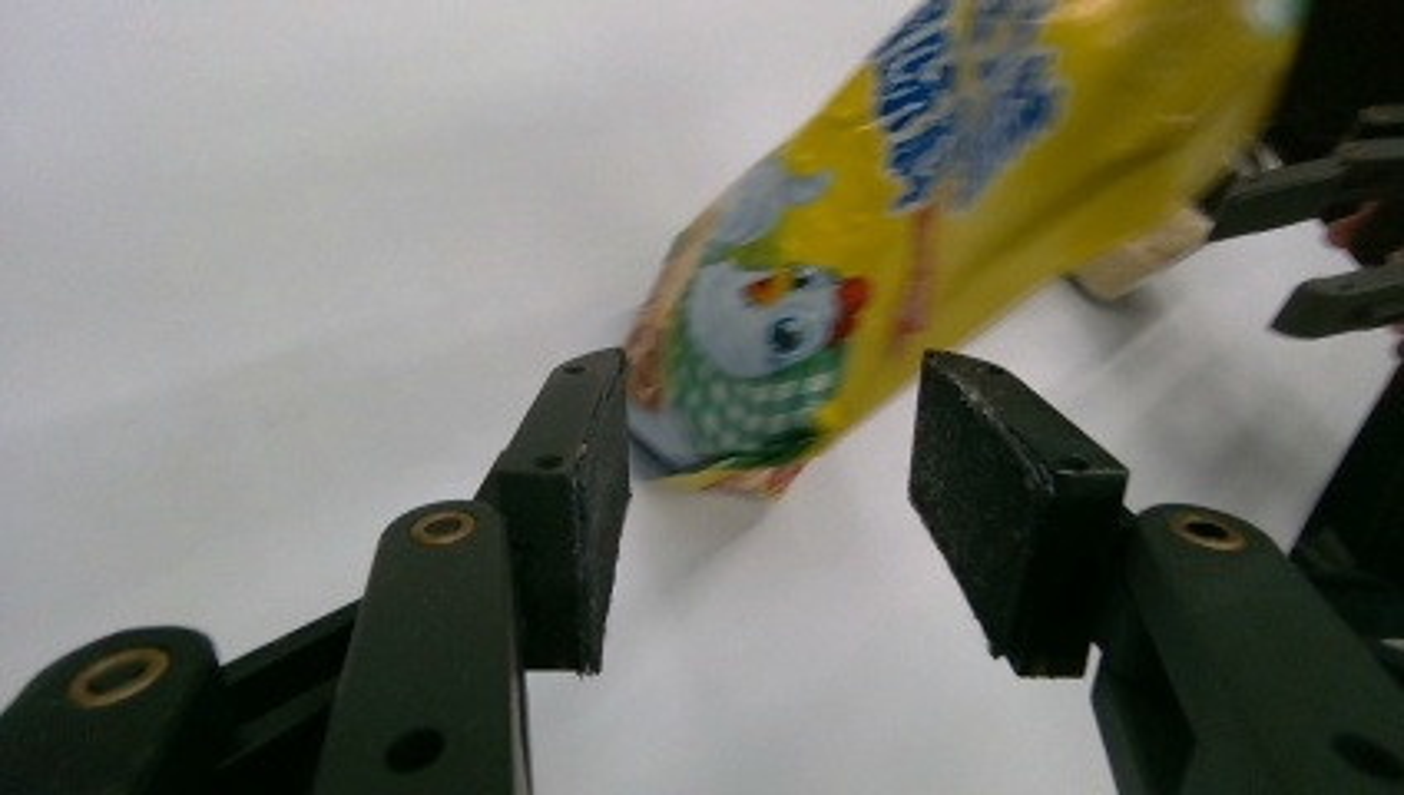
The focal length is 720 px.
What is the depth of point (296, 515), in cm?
17.4
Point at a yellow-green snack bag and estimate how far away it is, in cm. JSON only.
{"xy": [1031, 124], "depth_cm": 14.6}
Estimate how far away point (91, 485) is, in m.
0.160
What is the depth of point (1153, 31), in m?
0.135
